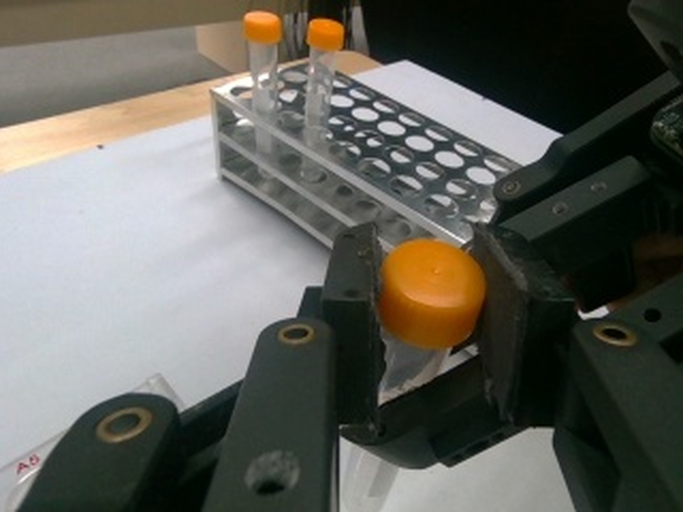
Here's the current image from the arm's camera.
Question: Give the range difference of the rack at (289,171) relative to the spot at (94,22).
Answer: -107.9 centimetres

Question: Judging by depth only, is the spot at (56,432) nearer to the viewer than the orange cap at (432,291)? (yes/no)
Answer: no

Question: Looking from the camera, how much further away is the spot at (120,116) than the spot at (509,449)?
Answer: 23.4 centimetres

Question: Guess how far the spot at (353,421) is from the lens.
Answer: 9.0 centimetres

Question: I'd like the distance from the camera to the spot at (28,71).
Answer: 195.0 centimetres

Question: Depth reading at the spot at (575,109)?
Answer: 101.9 centimetres

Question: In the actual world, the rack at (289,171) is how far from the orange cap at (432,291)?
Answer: 23.6 centimetres

